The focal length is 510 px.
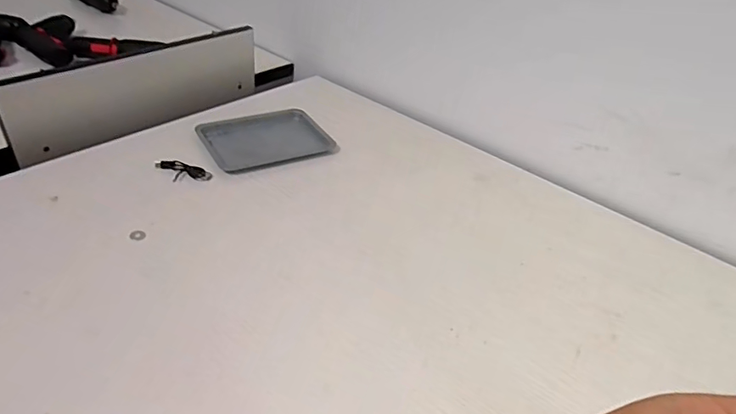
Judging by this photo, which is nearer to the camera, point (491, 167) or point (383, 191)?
point (383, 191)

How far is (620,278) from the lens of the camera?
56.2 cm

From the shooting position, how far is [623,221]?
649mm

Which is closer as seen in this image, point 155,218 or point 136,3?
point 155,218

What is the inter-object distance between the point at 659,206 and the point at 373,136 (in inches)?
14.98

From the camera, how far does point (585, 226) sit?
0.629 m

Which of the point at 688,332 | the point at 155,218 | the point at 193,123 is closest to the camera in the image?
the point at 688,332

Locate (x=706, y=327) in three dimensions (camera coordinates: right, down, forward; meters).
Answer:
(0.329, 0.117, 0.499)

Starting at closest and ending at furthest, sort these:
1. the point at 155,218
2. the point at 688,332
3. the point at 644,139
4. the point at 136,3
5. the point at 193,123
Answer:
the point at 688,332, the point at 155,218, the point at 644,139, the point at 193,123, the point at 136,3

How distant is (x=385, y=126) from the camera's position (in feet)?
2.505

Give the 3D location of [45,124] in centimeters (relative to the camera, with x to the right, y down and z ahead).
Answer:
(-41.9, -10.7, 65.3)

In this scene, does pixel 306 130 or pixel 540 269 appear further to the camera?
pixel 306 130

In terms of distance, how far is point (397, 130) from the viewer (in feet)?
2.497

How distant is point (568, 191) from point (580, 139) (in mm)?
69

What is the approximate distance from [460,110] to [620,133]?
0.226m

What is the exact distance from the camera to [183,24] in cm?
118.2

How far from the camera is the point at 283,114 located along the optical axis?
772 mm

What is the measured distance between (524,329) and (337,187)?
28.1cm

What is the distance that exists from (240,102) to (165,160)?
222mm

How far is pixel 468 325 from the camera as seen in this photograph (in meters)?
0.488

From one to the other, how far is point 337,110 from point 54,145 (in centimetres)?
39.7

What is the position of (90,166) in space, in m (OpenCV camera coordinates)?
(-0.335, -0.048, 0.607)

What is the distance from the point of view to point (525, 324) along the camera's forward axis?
501mm
